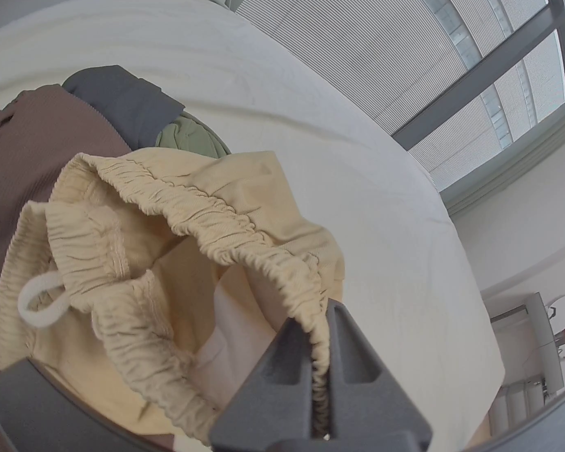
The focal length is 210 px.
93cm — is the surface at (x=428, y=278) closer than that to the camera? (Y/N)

Y

